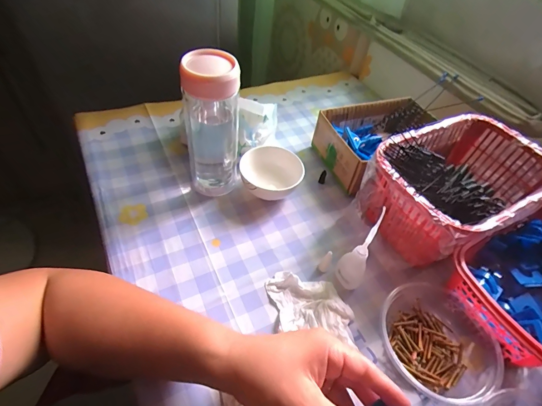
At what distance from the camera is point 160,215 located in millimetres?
432

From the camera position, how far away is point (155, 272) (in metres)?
0.376

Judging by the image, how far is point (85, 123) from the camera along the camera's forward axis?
0.548 metres

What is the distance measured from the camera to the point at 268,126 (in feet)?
1.646

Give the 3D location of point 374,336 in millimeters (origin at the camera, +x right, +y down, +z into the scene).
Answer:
(115, 148, 355)

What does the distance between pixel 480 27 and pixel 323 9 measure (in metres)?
0.370

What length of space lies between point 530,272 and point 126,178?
1.787 ft

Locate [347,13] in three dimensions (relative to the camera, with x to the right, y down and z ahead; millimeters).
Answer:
(172, -426, 717)

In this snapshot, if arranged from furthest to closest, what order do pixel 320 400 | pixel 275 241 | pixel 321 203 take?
pixel 321 203
pixel 275 241
pixel 320 400

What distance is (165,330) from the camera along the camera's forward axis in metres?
0.263

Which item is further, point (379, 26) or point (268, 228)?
point (379, 26)

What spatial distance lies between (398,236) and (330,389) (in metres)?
0.211

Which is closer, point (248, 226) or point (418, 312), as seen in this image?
point (418, 312)

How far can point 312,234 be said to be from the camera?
439 millimetres

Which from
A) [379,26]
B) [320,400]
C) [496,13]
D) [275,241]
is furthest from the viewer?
[496,13]

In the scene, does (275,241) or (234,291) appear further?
(275,241)

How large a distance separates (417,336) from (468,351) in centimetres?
6.4

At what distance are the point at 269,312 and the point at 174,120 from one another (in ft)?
1.239

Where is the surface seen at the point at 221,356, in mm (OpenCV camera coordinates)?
(-37, 115, 240)

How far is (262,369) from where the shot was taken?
0.758ft

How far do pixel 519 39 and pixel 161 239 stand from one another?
3.117ft

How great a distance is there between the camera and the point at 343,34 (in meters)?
0.734

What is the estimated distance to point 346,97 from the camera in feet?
2.239
